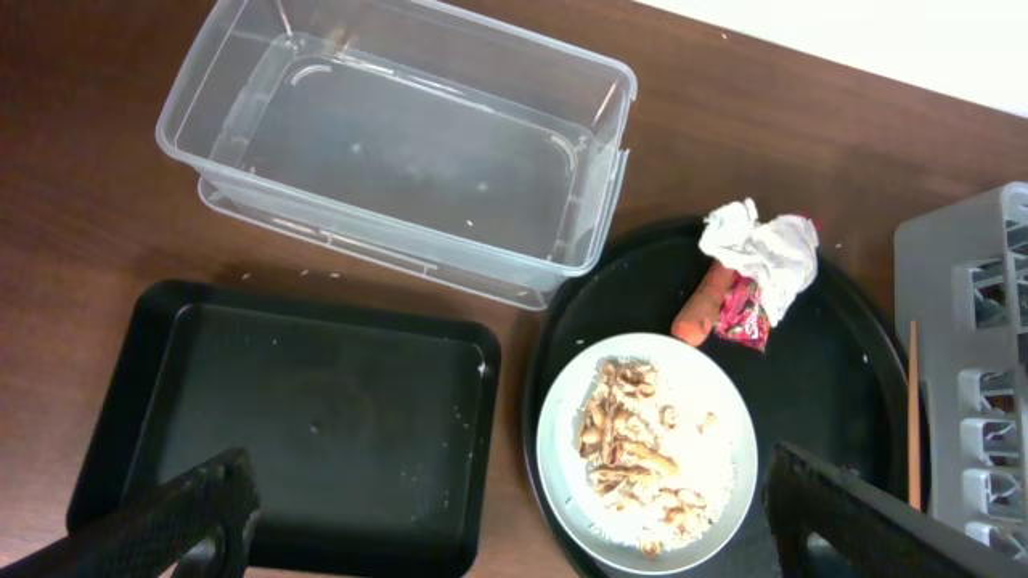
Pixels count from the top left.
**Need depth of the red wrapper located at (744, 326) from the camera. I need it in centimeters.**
about 47.1cm

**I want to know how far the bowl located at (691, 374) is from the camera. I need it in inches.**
about 17.7in

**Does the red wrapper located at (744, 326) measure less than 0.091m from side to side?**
yes

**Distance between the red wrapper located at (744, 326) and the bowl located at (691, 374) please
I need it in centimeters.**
about 7.1cm

